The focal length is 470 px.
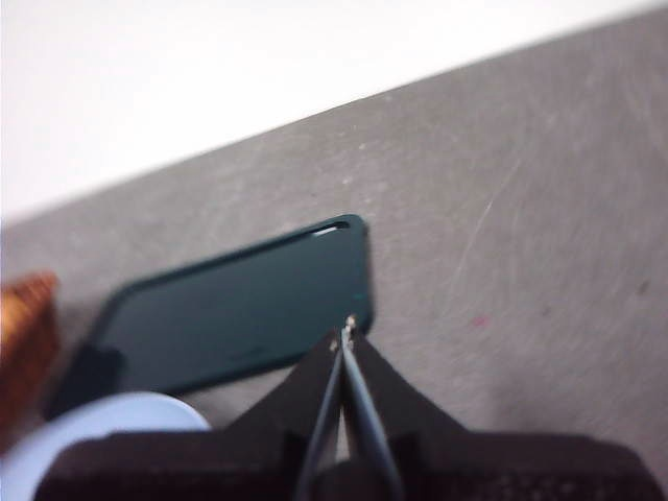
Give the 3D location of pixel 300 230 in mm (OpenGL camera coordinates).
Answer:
(-40, 18, -439)

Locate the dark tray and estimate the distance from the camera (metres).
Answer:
(231, 314), 0.371 metres

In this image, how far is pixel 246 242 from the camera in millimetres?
468

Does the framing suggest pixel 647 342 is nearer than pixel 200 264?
Yes

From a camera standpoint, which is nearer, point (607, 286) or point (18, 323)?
point (607, 286)

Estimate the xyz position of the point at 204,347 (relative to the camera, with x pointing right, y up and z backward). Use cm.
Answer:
(-10.3, -7.3, -35.0)

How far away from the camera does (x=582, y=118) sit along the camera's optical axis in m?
0.431

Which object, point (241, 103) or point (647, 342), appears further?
point (241, 103)

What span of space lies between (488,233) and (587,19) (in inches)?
19.06

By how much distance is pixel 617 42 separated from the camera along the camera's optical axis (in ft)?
1.787

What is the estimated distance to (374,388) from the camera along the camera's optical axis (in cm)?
9.4

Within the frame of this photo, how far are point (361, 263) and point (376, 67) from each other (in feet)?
1.450

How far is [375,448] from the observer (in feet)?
0.277

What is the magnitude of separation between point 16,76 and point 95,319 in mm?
508

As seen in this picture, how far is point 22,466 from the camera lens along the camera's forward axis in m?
0.303

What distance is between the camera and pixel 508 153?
0.429m

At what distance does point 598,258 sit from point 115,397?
1.115 feet

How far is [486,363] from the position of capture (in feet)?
0.848
